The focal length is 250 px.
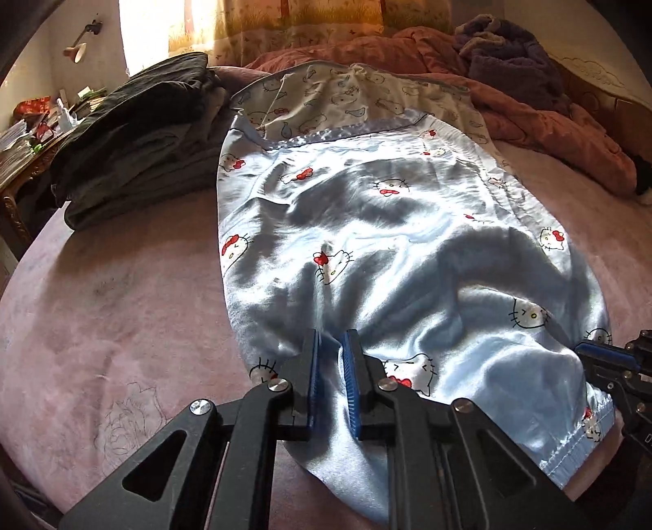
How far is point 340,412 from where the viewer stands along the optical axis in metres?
0.088

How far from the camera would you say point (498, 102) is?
1.118ft

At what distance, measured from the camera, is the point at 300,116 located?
32.8 centimetres

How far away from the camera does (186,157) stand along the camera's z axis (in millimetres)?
231

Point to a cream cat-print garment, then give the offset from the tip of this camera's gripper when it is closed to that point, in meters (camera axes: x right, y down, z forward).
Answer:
(346, 102), offset (0.036, -0.308, 0.206)

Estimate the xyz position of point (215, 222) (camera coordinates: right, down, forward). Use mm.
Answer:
(-95, -43, 199)

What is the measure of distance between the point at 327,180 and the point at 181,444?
0.186m

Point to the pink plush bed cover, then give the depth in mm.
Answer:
(122,326), 129 mm

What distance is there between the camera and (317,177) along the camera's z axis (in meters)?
0.195

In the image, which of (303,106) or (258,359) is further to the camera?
(303,106)

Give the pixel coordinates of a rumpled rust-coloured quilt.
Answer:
(550, 122)

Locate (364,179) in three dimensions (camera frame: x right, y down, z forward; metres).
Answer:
(0.031, -0.071, 0.182)

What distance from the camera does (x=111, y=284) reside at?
157 mm

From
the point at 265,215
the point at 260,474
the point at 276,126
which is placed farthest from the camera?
the point at 276,126

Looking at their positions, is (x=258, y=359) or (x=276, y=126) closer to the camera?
(x=258, y=359)

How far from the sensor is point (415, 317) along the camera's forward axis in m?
0.115

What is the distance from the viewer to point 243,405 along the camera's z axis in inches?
2.65

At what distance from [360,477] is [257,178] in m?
0.215

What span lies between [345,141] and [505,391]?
0.298 m

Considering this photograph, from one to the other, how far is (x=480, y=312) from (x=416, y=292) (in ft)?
0.122
